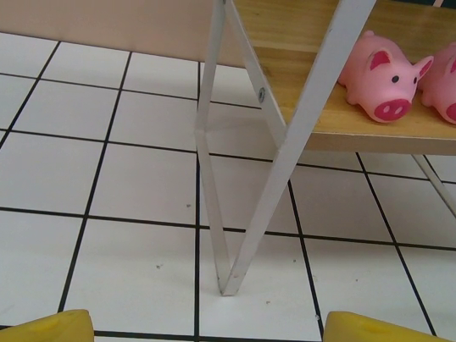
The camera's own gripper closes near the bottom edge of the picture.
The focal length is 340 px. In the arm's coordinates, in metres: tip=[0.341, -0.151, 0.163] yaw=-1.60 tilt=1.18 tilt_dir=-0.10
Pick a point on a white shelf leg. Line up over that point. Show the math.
White shelf leg: pixel (351, 14)
Spot straight below the gripper: below the picture
Error right in the picture ≈ 0.039 m
Error up in the picture ≈ 0.089 m
Picture right, in the arm's axes = (cos(yaw), sin(yaw)) = (cos(-1.60), sin(-1.60)) = (-0.029, -1.000)
Picture up, in the arm's axes = (-sin(yaw), cos(yaw)) = (1.000, -0.029)
Move = error right · picture right + error up · picture up = 0.039 · (-0.029, -1.000) + 0.089 · (1.000, -0.029) = (0.088, -0.042) m
Target = tip + move = (0.341, -0.151) + (0.088, -0.042) = (0.429, -0.193) m
Length of the move = √(0.088² + (-0.042)²) = 0.098 m
Already lined up (within 0.02 m)? 0.098 ≥ 0.02, so no
